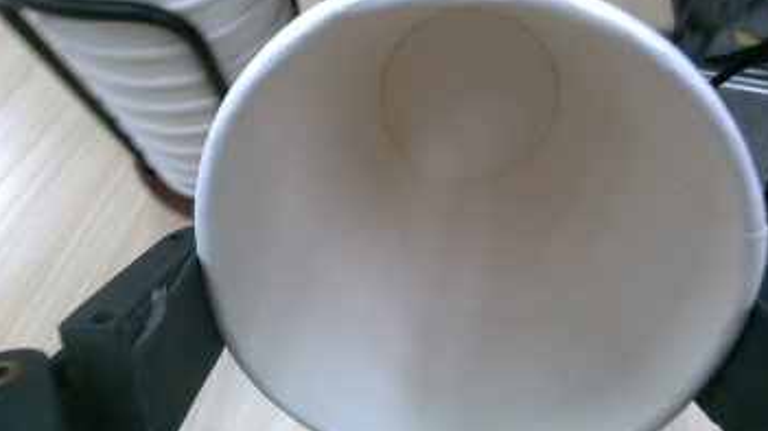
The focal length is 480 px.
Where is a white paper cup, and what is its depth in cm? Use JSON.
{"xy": [482, 230], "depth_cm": 12.3}
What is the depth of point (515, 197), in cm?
12.5
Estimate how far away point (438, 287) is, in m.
0.11
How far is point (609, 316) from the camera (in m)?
0.09
